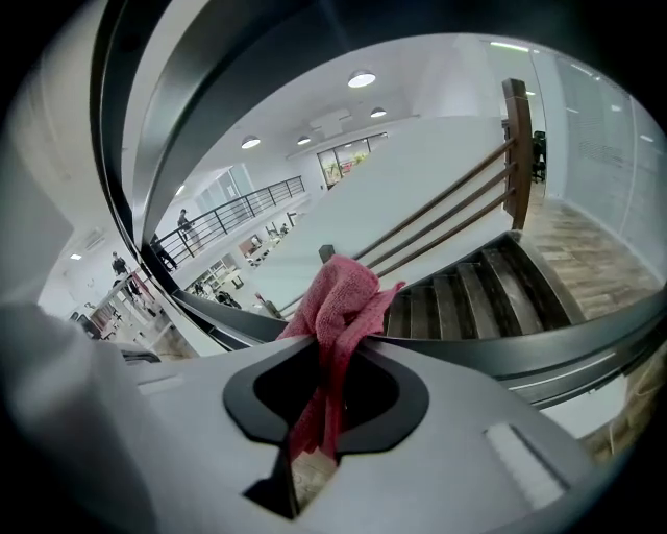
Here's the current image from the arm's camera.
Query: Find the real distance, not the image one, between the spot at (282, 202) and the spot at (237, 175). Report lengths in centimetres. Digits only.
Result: 194.1
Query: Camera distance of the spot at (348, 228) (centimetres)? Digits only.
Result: 154.3
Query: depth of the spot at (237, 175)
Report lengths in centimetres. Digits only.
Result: 453.8
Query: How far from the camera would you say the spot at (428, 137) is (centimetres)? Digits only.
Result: 85.4
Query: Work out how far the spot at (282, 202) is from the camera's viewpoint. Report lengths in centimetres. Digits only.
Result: 570.7
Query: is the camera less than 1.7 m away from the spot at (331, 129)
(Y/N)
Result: N
